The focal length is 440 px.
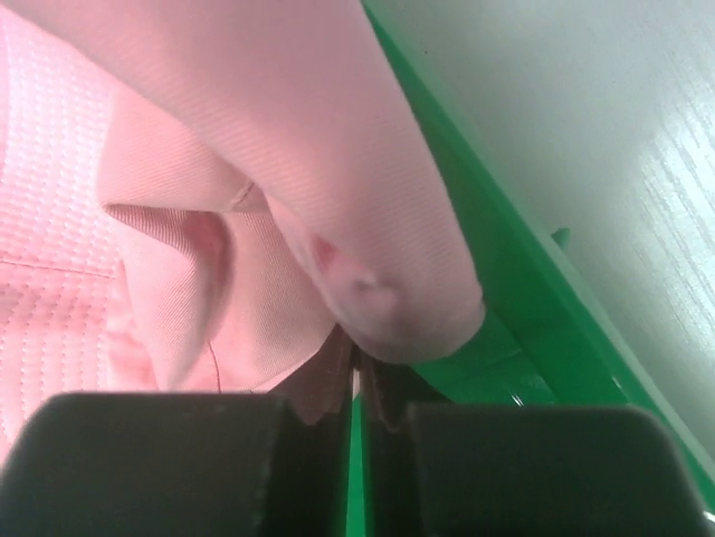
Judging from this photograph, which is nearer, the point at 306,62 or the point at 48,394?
the point at 306,62

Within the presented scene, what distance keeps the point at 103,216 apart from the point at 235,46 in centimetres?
11.2

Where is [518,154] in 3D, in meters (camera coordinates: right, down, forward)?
(0.044, -0.033, 0.120)

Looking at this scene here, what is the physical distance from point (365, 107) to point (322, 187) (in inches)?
0.65

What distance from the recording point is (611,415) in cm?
3.4

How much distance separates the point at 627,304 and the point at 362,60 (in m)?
0.098

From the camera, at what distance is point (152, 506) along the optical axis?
3.0 cm

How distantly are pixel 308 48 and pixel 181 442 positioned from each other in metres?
0.069

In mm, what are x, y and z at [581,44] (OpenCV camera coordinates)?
(55, -57, 106)

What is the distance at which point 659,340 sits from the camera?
0.396 feet

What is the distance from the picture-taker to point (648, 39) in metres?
0.101

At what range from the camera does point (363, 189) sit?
0.080 meters

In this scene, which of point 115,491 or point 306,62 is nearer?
point 115,491

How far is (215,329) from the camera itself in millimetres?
149

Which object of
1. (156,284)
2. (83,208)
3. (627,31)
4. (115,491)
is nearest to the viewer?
(115,491)

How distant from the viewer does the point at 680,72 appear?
0.101 metres

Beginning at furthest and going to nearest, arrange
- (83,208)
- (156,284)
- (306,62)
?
1. (83,208)
2. (156,284)
3. (306,62)

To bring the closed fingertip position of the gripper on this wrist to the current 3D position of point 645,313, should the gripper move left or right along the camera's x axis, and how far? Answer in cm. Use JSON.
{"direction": "right", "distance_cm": 8.1}

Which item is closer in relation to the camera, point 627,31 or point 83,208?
point 627,31

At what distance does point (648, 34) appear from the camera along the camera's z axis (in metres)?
0.101

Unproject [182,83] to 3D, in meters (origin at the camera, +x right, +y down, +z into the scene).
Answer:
(-0.031, -0.034, 0.076)

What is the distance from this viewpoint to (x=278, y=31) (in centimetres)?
7.5

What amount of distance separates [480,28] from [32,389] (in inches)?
7.60

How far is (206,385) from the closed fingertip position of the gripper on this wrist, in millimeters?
59

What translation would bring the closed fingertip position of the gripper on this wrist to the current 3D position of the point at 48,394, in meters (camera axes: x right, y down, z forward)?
(-0.114, 0.027, 0.011)

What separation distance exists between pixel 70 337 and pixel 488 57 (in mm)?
171

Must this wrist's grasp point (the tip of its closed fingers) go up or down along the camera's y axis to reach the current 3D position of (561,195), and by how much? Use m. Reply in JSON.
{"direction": "up", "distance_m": 0.039}
